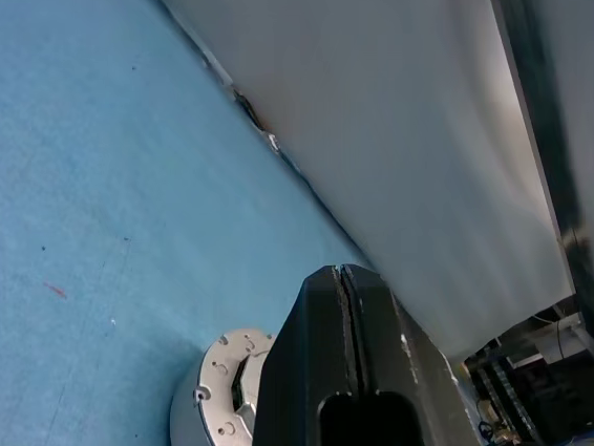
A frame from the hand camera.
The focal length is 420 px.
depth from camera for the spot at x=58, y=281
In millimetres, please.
It's about 195 mm away.
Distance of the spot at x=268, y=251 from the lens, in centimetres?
It's 45.7 cm away.
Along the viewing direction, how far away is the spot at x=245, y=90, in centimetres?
Looks like 60.9 cm.
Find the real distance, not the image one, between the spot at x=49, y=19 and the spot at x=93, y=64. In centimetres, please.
Close to 4.0 cm.
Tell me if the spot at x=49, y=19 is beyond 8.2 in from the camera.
Yes
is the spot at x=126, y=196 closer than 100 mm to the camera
No
